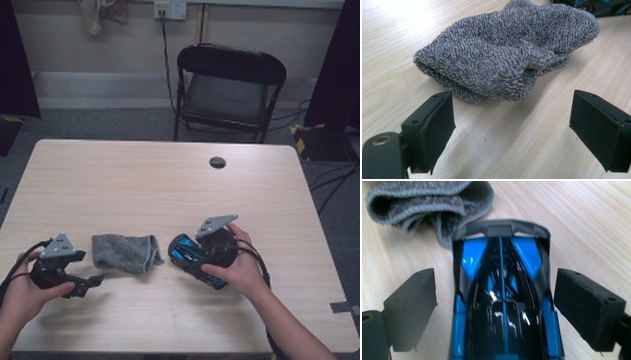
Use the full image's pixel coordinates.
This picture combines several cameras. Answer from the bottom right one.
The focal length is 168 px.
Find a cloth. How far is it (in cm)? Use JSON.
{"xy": [425, 199], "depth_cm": 13.0}
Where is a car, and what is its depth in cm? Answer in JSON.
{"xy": [501, 291], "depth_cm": 9.8}
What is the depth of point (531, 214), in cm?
16.4
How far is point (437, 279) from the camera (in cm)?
14.0
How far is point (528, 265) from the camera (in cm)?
10.7
